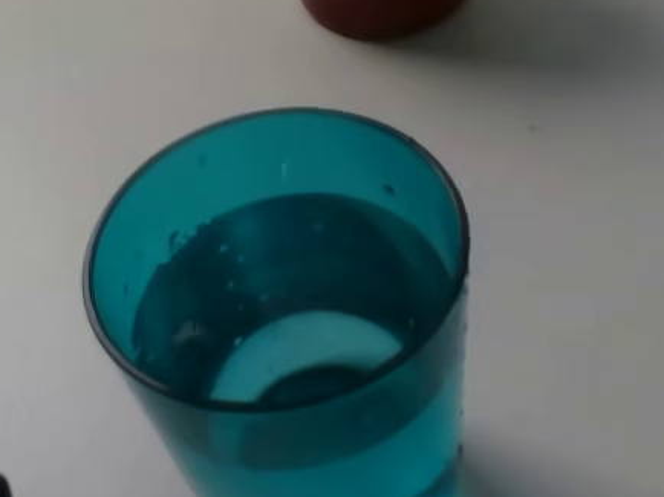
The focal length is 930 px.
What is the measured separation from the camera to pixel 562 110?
12.69 inches

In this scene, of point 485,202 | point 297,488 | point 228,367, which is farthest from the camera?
point 485,202

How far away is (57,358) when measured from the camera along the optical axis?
0.909 ft

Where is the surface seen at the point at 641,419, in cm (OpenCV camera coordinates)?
(8.2, 4.6, 24.8)

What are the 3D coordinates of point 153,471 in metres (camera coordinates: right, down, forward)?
(-0.048, 0.060, 0.251)

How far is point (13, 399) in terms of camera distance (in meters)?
0.269

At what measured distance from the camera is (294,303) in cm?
22.5

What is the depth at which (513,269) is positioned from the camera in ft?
0.926

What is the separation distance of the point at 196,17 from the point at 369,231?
0.662 ft

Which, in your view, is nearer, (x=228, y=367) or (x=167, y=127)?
(x=228, y=367)

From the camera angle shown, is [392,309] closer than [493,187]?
Yes

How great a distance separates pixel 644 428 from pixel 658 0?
0.601 ft

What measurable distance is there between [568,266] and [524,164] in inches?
1.74

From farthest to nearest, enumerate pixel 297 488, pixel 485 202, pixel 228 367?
pixel 485 202, pixel 228 367, pixel 297 488

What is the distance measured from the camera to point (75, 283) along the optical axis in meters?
0.295

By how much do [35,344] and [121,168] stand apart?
0.238 ft

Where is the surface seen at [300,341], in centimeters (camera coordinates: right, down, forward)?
(-0.8, 2.3, 23.1)

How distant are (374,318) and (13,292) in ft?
0.428

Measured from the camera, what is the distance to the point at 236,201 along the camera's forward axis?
0.655 feet

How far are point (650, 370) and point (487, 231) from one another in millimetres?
66

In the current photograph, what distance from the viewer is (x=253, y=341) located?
0.227 metres

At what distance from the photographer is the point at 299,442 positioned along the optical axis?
6.18 inches

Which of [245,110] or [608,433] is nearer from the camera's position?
[608,433]
